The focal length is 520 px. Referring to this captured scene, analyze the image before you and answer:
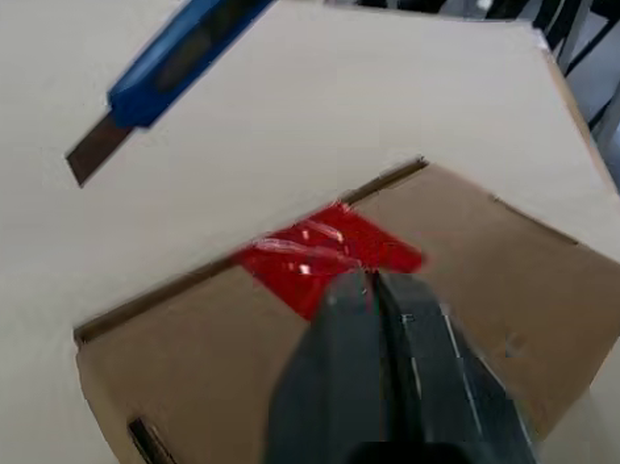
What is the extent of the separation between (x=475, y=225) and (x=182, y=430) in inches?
4.29

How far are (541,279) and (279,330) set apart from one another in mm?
79

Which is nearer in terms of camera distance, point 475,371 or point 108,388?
point 475,371

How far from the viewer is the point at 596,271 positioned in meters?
0.15

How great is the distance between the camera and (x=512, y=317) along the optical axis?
13.1 centimetres

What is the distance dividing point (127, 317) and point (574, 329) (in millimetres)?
111

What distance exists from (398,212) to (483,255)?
3.2cm

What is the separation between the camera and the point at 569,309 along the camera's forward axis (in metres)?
0.14

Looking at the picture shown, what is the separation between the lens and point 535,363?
0.12 m

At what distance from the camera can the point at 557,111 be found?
369 mm

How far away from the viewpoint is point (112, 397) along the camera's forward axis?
106mm

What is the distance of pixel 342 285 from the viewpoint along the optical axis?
83 millimetres

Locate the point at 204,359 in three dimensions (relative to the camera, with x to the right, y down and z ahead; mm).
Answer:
(-23, 28, 114)

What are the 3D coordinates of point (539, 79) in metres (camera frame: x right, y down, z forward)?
(0.185, -0.123, 0.412)

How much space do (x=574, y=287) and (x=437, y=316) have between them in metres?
0.09

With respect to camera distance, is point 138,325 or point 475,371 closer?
point 475,371

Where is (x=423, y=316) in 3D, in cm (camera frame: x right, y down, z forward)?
(1.6, 1.2, 7.1)

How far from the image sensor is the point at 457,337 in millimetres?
68

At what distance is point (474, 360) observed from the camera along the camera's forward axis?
0.212ft

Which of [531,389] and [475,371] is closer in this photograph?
[475,371]

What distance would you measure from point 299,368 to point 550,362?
0.257 feet
